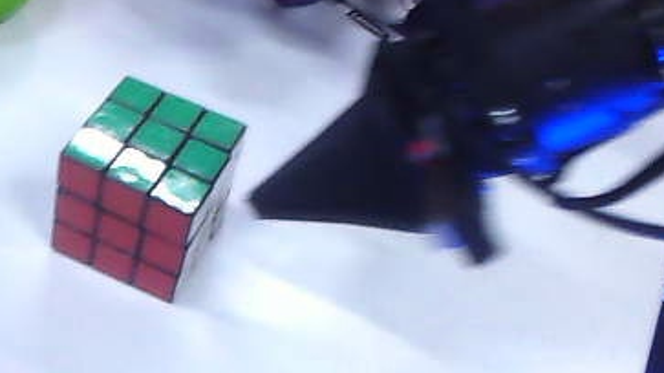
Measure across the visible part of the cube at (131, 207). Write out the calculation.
Actual span ≈ 7.8 cm
Edge pixels: (103, 272), (181, 98)
Span in the image = √((181 - 103)² + (272 - 98)²) = 191 px
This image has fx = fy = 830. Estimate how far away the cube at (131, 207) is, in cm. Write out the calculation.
Distance from the camera = focal length × actual span / span in the image = 830 × 7.8 / 191 = 33.9 cm
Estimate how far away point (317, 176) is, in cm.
31.4
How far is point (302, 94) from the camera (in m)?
0.450
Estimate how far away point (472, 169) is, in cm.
26.6
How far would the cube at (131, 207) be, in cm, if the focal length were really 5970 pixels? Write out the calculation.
Distance from the camera = focal length × actual span / span in the image = 5970 × 7.8 / 191 = 243.8 cm
